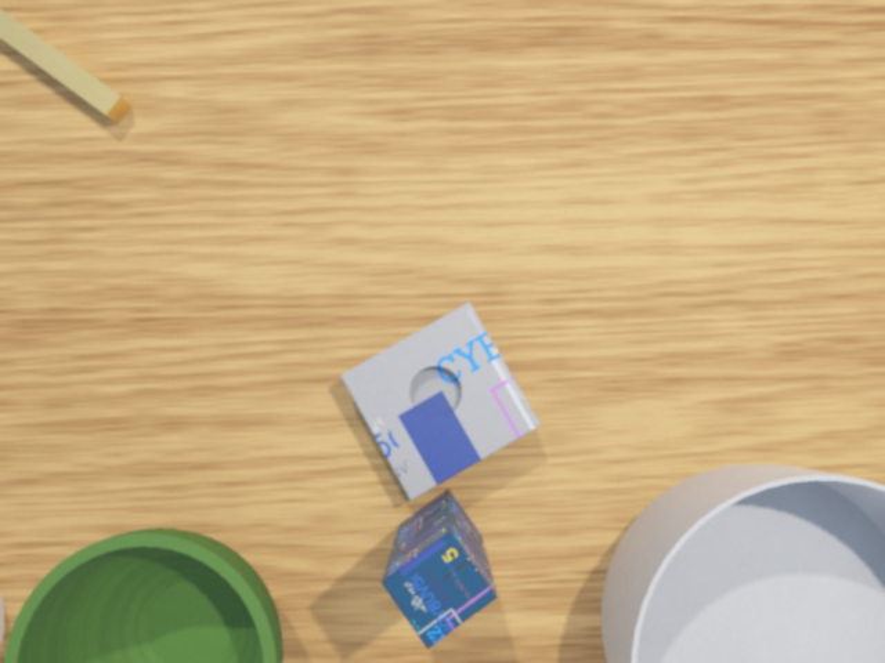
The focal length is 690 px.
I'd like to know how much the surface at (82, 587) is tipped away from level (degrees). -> 69°.
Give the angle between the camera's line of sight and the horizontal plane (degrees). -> 86°.
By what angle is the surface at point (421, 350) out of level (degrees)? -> 0°.
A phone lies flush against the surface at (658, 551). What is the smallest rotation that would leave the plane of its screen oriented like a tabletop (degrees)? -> 90°.
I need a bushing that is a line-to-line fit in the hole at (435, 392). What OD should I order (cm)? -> 2 cm.
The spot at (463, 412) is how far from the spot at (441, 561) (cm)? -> 8 cm.
